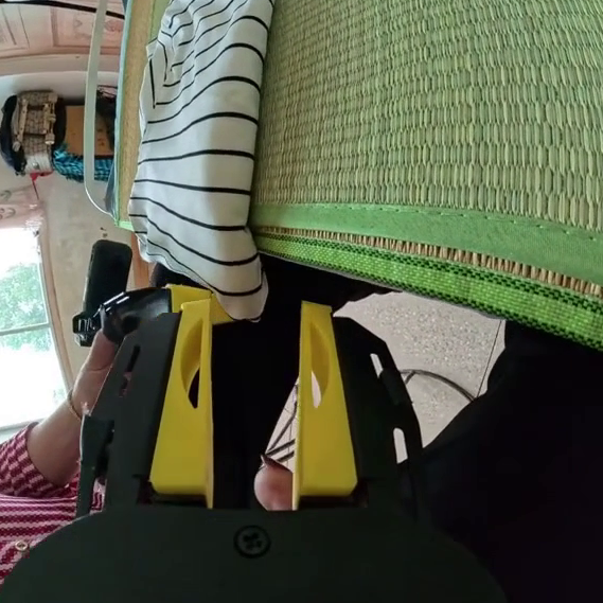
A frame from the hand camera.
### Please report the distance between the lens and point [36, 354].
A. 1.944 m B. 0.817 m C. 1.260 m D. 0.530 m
A. 1.944 m

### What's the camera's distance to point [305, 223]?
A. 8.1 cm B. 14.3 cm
B. 14.3 cm

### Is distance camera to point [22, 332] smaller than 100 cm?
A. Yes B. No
B. No

